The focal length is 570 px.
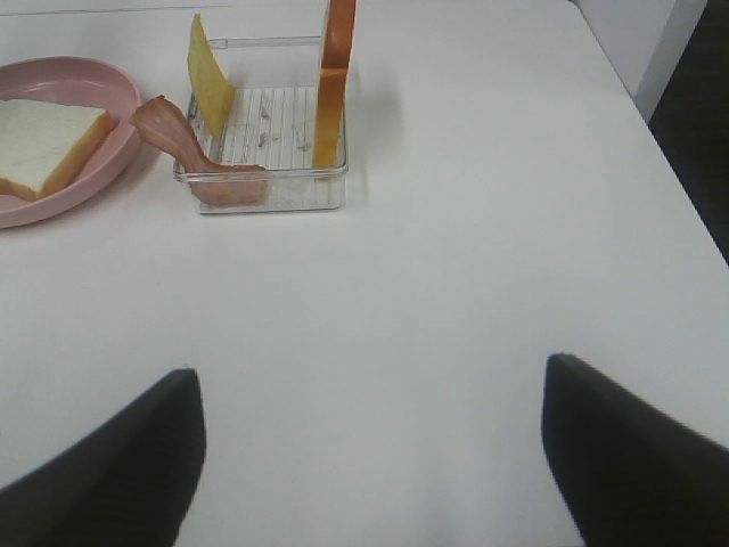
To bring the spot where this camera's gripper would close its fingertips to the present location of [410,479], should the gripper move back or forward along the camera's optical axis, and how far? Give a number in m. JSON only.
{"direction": "forward", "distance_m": 0.211}

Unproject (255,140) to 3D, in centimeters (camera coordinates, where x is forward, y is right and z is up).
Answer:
(51.9, -10.0, 10.2)

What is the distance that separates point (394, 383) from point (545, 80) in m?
0.37

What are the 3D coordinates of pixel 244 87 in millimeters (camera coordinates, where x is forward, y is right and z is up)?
(568, -120, 165)

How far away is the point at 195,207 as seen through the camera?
1.522 feet

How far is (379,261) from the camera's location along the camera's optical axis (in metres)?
0.43

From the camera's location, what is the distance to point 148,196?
47.6 cm

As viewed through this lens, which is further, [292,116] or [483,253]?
[292,116]

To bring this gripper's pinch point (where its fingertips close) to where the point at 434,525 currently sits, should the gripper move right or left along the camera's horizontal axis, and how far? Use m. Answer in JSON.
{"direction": "right", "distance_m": 0.038}

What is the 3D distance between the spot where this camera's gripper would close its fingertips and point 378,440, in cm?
23.9

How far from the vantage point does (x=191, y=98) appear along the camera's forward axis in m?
0.49

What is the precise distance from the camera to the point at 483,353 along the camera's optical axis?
1.253 feet

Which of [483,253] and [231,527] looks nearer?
[231,527]

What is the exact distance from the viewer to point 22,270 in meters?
0.43

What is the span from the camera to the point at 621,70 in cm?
57.3

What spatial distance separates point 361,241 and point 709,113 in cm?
150.9

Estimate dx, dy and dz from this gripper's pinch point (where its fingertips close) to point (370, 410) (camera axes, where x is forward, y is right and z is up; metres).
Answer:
(0.237, 0.003, -0.067)

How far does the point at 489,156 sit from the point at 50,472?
46.6cm

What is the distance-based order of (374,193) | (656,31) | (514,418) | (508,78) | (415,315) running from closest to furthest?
1. (514,418)
2. (415,315)
3. (374,193)
4. (656,31)
5. (508,78)

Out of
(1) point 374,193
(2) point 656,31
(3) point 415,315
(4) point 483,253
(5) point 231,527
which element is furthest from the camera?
(2) point 656,31

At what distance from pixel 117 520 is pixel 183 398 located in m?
0.03

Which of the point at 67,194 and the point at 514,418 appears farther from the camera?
the point at 67,194

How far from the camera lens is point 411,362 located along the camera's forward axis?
378 millimetres

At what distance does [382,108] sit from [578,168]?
18.7 centimetres

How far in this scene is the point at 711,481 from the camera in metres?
0.07

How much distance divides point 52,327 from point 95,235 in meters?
0.08

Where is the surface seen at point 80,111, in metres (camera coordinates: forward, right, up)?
(0.508, -0.252, 0.125)
